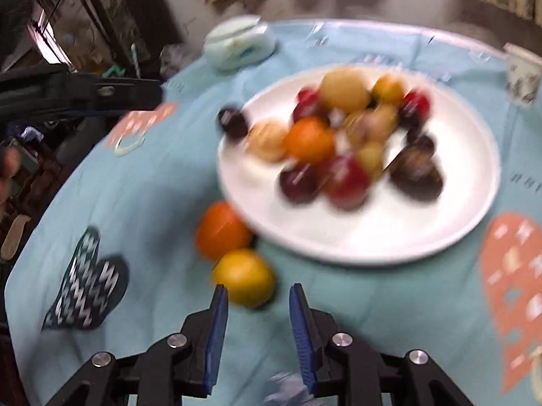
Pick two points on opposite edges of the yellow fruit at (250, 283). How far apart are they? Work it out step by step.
True size ≈ 4.0 cm
Edges: (226, 254), (266, 302)
Size in the image = √((266 - 226)² + (302 - 254)²) = 62 px
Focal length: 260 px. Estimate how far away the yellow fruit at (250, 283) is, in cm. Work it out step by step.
Depth = focal length × true size / size in the image = 260 × 4.0 / 62 = 16.8 cm
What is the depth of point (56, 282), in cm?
25.3
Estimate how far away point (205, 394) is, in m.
0.065
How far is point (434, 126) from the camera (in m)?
0.198
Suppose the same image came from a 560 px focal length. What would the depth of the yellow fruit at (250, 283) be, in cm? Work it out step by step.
Depth = focal length × true size / size in the image = 560 × 4.0 / 62 = 36.1 cm
